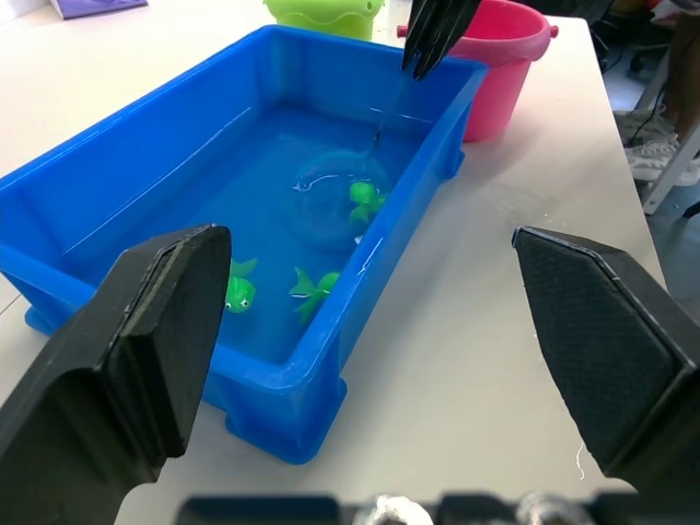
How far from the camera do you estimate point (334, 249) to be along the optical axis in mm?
259

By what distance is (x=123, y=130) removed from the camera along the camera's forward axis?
0.247 metres

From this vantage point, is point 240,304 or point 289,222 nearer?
point 240,304

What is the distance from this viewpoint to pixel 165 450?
67 millimetres

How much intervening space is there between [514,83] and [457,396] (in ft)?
0.828

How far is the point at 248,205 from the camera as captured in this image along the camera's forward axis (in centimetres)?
28.6

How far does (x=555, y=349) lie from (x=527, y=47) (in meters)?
0.295

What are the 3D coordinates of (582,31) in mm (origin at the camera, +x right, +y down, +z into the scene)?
(313, -305, 556)

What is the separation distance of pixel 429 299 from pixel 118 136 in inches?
7.92

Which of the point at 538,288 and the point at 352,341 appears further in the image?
the point at 352,341

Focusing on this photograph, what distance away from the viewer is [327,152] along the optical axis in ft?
1.089

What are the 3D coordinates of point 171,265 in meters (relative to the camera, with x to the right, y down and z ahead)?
(-0.028, 0.001, 0.068)

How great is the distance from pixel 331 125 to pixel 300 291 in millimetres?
181

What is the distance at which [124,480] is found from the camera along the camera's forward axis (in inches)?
2.47

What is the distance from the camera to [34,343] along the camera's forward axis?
22.2 centimetres

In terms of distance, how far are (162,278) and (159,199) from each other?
24.4cm

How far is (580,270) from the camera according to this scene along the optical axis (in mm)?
73

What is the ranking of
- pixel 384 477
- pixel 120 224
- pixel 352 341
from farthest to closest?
pixel 120 224 → pixel 352 341 → pixel 384 477

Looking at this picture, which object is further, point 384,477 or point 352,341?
point 352,341

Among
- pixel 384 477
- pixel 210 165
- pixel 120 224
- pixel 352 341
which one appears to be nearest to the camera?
pixel 384 477

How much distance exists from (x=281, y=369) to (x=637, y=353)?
0.329 feet

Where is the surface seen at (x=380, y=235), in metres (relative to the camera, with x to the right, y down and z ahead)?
(0.014, -0.011, 0.181)

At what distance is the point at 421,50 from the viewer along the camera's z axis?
0.251m
